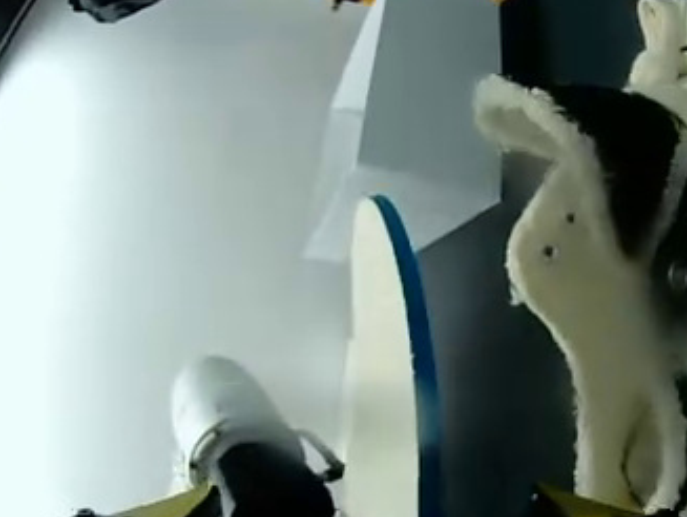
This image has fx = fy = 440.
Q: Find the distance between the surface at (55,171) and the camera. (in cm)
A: approximately 147.7 cm
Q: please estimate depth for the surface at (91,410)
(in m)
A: approximately 1.334 m
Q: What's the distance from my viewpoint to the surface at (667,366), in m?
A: approximately 0.101 m
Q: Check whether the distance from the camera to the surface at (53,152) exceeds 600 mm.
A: yes
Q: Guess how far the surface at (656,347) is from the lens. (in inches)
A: approximately 4.0 in
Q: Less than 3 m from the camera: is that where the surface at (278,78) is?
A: yes
